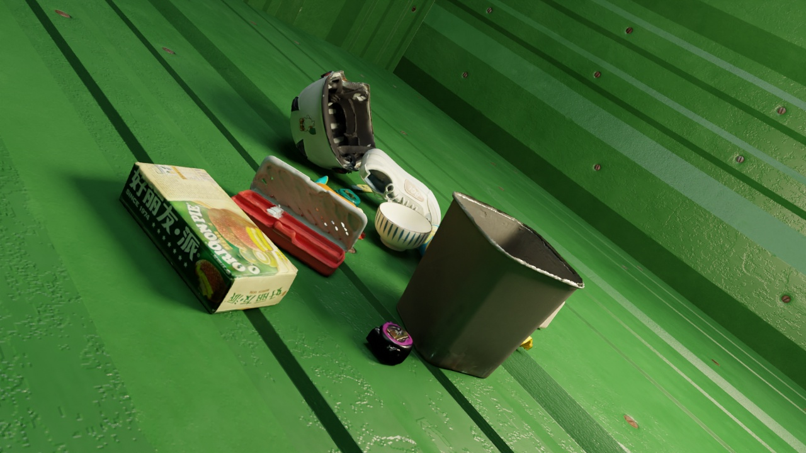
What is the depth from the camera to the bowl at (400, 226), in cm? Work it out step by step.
Opposite edges: (374, 226), (431, 226)
True size parallel to the image plane ≈ 11.4 cm
Size in pixels = 431 - 374 = 57 px
Focal length ≈ 580 px
Depth = focal length * true size / size in pixels = 580 * 11.4 / 57 = 116.0 cm
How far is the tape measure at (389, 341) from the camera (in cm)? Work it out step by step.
Opposite edges: (375, 327), (404, 360)
True size parallel to the image plane ≈ 6.2 cm
Size in pixels = sqrt((404 - 375)^2 + (360 - 327)^2) = 44 px
Depth = focal length * true size / size in pixels = 580 * 6.2 / 44 = 81.7 cm
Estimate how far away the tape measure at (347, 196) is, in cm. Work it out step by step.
Opposite edges: (335, 190), (358, 205)
True size parallel to the image plane ≈ 6.0 cm
Size in pixels = sqrt((358 - 335)^2 + (205 - 190)^2) = 27 px
Depth = focal length * true size / size in pixels = 580 * 6.0 / 27 = 128.9 cm
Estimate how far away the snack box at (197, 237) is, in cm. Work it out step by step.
Opposite edges: (134, 163), (269, 306)
True size parallel to the image plane ≈ 25.7 cm
Size in pixels = sqrt((269 - 134)^2 + (306 - 163)^2) = 197 px
Depth = focal length * true size / size in pixels = 580 * 25.7 / 197 = 75.7 cm
